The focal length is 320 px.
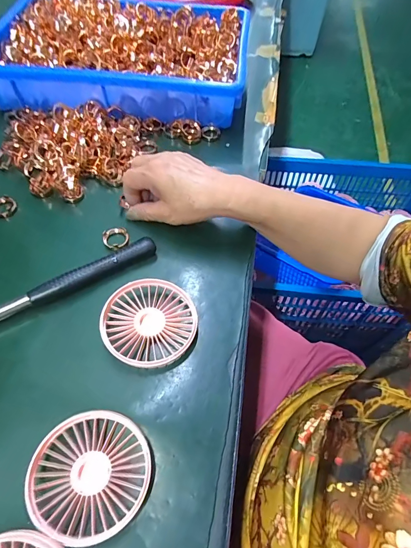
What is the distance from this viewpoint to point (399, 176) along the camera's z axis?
99.4cm

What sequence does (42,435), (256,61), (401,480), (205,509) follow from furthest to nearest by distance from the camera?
1. (256,61)
2. (42,435)
3. (205,509)
4. (401,480)

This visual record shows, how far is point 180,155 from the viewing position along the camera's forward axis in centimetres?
34.7

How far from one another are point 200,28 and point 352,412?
58.6 cm

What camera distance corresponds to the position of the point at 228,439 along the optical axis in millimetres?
253

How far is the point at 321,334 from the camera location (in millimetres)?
927

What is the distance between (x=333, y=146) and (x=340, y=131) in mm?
79

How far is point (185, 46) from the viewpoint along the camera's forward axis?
0.551 m

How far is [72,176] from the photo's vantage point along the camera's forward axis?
38.7 cm

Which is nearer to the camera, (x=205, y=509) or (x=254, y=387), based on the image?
(x=205, y=509)

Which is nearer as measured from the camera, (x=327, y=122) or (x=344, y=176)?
(x=344, y=176)

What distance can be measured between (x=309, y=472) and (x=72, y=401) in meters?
0.216

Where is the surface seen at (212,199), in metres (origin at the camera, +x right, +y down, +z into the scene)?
(0.007, -0.070, 0.324)

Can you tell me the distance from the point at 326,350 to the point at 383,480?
30.9 centimetres

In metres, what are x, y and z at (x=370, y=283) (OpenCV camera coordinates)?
(0.187, 0.013, 0.358)

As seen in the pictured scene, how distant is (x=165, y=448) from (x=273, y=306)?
25.56 inches

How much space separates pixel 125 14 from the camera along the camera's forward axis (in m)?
0.560

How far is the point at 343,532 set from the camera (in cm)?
18.6

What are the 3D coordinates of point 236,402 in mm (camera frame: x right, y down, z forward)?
(28, 116, 272)

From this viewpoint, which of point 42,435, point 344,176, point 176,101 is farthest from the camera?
point 344,176

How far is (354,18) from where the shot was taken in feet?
7.406

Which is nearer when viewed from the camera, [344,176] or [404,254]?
[404,254]

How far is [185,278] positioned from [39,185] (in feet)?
0.711
